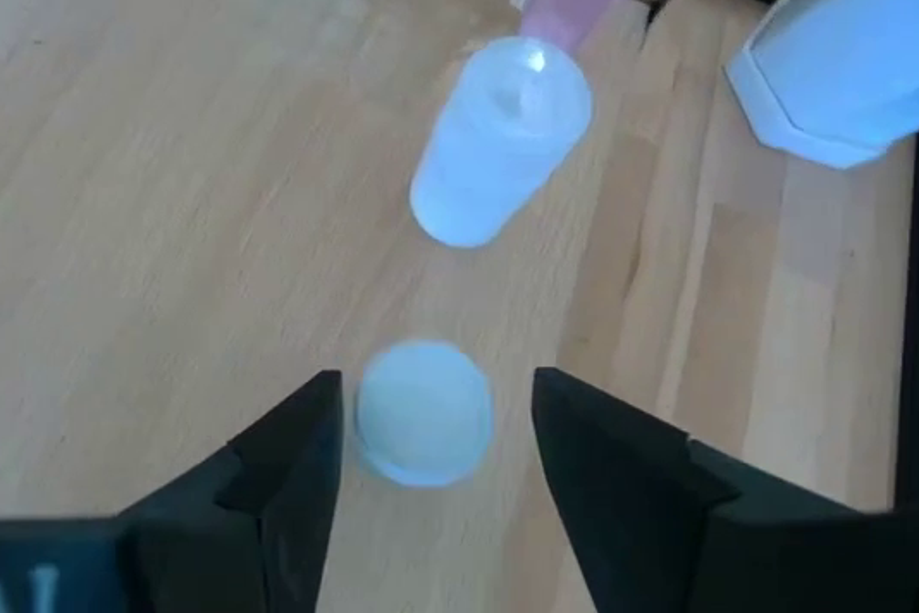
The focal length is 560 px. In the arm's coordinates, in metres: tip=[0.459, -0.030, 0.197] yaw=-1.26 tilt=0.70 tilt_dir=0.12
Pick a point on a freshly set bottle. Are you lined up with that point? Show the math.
Freshly set bottle: at (425, 410)
Going straight down, the gripper lands at: (443, 398)
Error right in the image ≈ -0.004 m
Error up in the image ≈ -0.003 m
Image right, in the arm's axes = (cos(yaw), sin(yaw)) = (cos(-1.26), sin(-1.26)) = (0.306, -0.952)
Image up, in the arm's axes = (-sin(yaw), cos(yaw)) = (0.952, 0.306)
Move = error right * image right + error up * image up = -0.004 * (0.306, -0.952) + (-0.003) * (0.952, 0.306) = (-0.004, 0.003) m
New position = tip + move = (0.459, -0.030) + (-0.004, 0.003) = (0.455, -0.027) m
Length of the move = sqrt((-0.004)^2 + 0.003^2) = 0.005 m
Lined up (within 0.02 m)? 0.005 < 0.02, so yes
